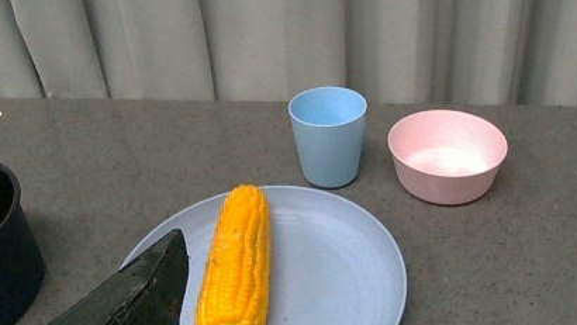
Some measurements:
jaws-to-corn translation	95 mm left, then 229 mm down, then 191 mm forward
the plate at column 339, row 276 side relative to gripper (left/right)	left
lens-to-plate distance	461 mm
